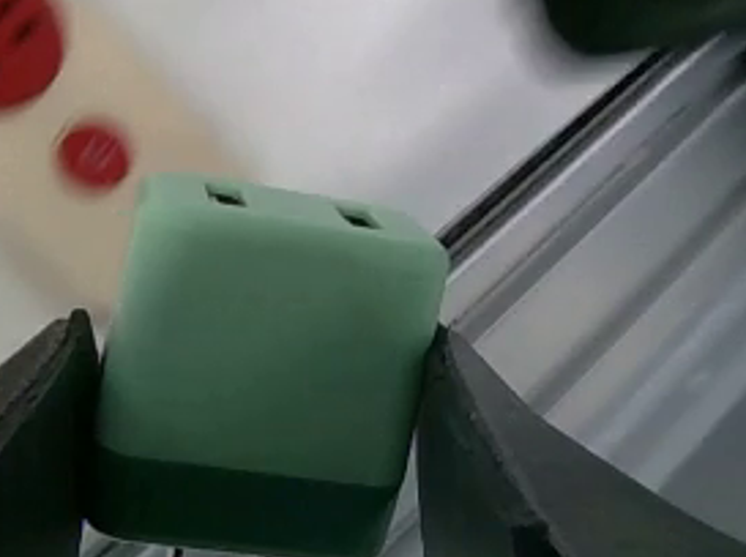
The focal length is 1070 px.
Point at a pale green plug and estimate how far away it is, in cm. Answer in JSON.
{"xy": [263, 369], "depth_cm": 13.0}
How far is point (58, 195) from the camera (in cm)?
22.6
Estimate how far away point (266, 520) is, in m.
0.135
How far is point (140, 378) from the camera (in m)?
0.128
